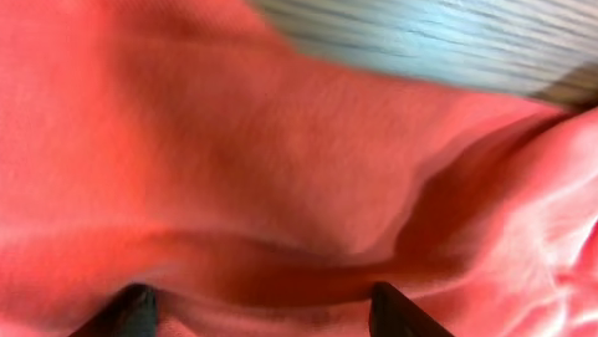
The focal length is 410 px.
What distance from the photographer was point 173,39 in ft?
0.246

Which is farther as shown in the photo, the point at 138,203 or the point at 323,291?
the point at 323,291

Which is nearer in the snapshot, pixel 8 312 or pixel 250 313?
pixel 8 312

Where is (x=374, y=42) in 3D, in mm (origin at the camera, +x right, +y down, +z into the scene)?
(18, -30, 99)

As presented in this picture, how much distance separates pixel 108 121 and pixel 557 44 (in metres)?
0.135

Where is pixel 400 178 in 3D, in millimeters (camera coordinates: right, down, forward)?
(27, 3, 112)

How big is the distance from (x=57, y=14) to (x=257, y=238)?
0.062 meters

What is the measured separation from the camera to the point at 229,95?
83mm

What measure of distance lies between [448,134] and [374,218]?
0.104 ft

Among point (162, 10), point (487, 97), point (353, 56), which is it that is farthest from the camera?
point (487, 97)

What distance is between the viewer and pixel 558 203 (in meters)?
0.137

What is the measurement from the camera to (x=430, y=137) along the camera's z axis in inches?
4.45

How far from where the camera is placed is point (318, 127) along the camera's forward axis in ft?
0.313

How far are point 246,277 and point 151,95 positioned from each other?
4.9 centimetres

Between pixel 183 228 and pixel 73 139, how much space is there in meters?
0.029

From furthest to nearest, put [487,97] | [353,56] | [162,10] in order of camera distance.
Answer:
[487,97] > [353,56] > [162,10]

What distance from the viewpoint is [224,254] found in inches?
3.71

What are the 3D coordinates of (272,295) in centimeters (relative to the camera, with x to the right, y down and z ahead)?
(-0.7, 3.2, 10.2)

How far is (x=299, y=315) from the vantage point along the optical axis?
4.17 inches

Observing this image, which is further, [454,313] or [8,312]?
[454,313]

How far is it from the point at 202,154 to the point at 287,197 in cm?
2.3

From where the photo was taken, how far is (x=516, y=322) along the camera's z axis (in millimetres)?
147

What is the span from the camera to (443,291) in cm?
12.4
